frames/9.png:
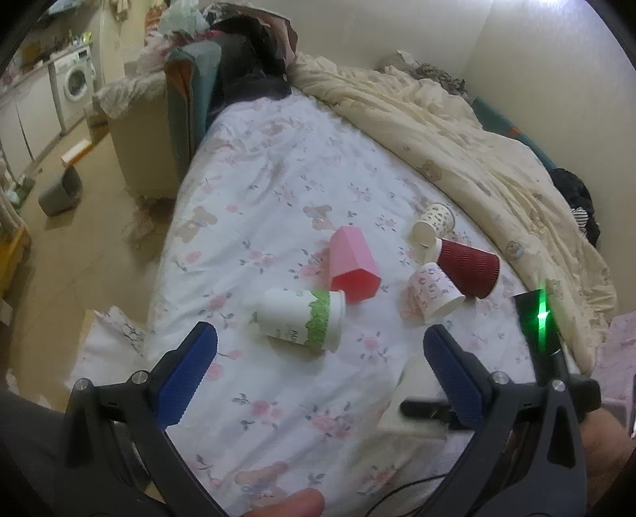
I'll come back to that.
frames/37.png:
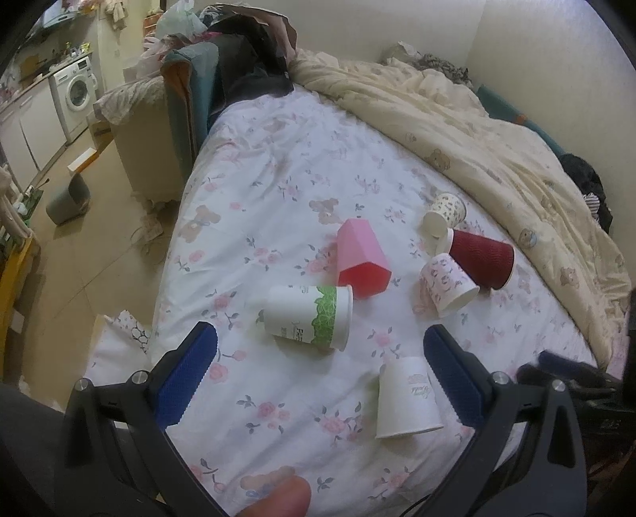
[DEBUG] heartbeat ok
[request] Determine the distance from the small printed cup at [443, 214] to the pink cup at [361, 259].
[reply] 211 mm.
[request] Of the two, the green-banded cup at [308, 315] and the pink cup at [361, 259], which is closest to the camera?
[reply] The green-banded cup.
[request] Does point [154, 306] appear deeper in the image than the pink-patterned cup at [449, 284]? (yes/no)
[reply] Yes.
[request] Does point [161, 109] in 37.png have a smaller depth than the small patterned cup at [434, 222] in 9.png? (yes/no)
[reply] No.
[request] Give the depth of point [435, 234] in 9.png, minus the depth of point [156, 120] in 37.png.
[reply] -108 mm.
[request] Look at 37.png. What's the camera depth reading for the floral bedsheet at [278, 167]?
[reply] 423 mm.
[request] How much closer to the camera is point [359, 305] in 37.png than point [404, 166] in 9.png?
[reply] 279 mm.
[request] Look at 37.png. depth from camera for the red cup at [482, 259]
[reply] 321 mm.
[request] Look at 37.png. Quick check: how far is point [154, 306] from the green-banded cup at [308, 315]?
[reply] 749 mm.
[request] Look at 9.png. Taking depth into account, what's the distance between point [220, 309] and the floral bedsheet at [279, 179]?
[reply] 261 mm.
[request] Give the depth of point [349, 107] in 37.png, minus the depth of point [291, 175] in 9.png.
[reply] 208 mm.
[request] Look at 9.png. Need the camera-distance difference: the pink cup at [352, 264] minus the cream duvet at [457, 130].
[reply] -478 mm.
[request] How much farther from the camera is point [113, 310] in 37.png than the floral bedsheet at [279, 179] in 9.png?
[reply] 224 mm.
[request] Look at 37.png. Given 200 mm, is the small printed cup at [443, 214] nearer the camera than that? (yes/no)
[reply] No.
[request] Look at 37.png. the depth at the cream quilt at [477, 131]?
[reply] 691 mm.
